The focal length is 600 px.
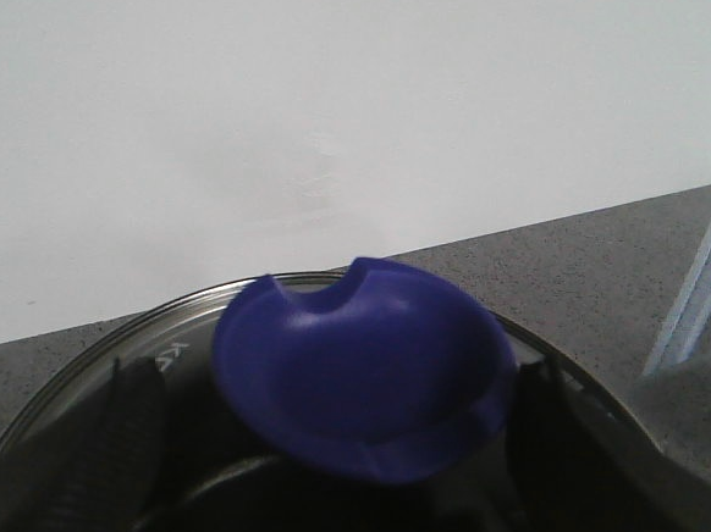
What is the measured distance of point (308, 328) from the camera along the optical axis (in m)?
0.131

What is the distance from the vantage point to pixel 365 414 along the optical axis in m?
0.123

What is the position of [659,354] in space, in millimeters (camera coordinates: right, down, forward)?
(208, 60, 426)

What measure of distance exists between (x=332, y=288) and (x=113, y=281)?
0.299 m

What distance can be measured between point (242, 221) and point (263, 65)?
4.36 inches

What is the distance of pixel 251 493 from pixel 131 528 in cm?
13.6

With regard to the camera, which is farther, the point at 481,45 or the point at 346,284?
the point at 481,45

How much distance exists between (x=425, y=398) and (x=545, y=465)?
0.033 m

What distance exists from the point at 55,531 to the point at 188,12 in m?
0.309

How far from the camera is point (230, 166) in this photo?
0.386 metres

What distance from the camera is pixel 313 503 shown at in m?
0.223

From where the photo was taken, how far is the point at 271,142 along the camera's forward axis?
390 millimetres

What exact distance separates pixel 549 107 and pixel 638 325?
18.0 centimetres

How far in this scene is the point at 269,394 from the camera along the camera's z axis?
0.114 metres

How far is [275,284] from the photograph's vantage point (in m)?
0.134

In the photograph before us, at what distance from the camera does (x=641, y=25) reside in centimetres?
47.8

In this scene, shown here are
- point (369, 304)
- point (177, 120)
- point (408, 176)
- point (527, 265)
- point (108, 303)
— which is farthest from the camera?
point (527, 265)

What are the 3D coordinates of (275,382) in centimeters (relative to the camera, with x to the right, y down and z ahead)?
(-1.6, 2.3, 11.9)

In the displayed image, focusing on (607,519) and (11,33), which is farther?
(11,33)

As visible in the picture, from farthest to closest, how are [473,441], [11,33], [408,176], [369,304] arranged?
[408,176], [11,33], [369,304], [473,441]

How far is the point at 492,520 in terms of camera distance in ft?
0.591

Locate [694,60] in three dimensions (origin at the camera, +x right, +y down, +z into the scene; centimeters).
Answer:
(29.5, -18.0, 52.8)
